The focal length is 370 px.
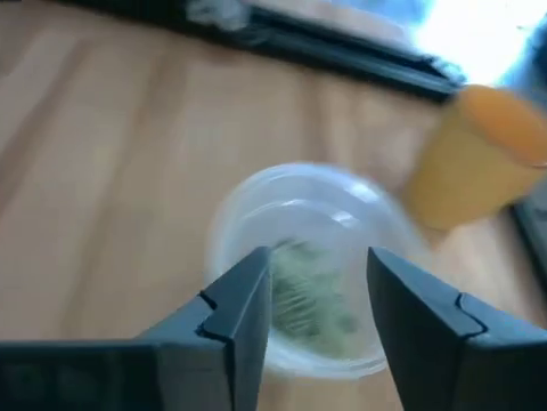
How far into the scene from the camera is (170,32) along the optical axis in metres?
0.379

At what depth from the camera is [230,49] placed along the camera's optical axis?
39.1cm

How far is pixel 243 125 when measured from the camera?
32.8 cm

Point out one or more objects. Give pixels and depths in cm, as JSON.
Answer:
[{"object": "orange plastic cup", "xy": [483, 156], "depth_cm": 24.0}]

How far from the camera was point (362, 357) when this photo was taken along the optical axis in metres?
0.149

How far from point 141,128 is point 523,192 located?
11.36 inches

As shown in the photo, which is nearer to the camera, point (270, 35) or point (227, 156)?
point (227, 156)

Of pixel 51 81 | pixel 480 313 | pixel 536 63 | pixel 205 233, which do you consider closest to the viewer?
pixel 480 313

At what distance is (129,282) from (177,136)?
12.6 centimetres

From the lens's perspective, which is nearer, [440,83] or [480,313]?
[480,313]

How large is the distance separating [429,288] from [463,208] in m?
0.231

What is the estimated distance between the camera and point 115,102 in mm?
304

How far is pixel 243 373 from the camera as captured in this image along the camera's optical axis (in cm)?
6.8

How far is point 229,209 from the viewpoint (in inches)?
6.72

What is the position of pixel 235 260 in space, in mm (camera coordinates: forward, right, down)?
(163, -16, 24)

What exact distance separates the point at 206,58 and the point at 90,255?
0.229m

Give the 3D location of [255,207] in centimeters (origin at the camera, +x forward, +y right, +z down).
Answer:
(18.5, -0.8, 0.1)

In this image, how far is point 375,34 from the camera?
49.3 centimetres
